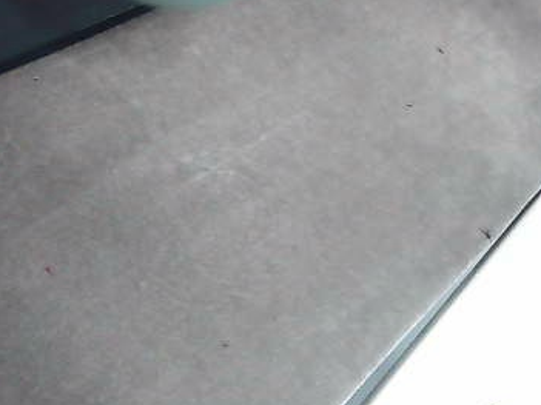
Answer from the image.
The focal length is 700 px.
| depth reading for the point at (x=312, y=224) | 0.411 m |
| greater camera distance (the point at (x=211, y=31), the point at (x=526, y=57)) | the point at (x=526, y=57) |
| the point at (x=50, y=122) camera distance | 0.380 m |
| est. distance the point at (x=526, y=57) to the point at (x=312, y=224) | 0.290 m |
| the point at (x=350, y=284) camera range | 0.399 m |
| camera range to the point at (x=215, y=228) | 0.384 m |
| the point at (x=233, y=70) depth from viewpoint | 0.452 m |
